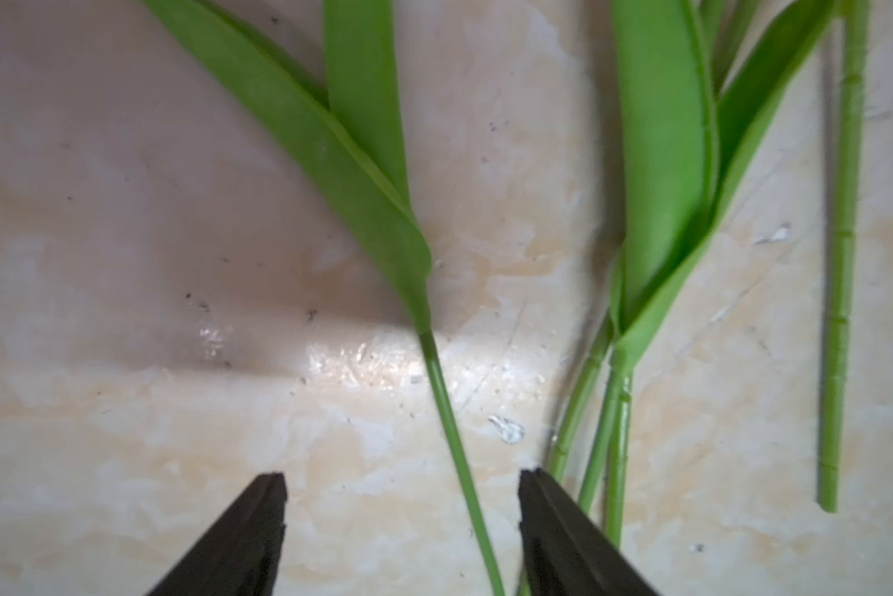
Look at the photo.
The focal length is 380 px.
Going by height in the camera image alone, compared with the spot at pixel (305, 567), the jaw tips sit higher.
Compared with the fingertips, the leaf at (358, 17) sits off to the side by 1 centimeter left.
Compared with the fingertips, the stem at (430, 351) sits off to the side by 1 centimeter right.
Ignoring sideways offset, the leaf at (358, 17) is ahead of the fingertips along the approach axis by 4 centimeters.
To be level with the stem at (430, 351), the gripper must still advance 4 centimeters.
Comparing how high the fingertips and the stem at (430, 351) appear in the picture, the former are lower.
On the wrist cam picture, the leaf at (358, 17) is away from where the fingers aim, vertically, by 10 centimeters up.
